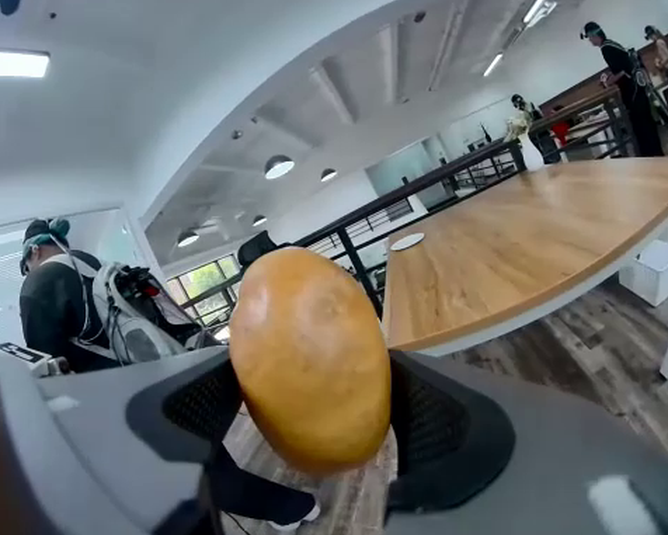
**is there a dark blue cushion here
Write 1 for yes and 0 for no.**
0

**What's the depth to the plate, in feet?**
2.9 ft

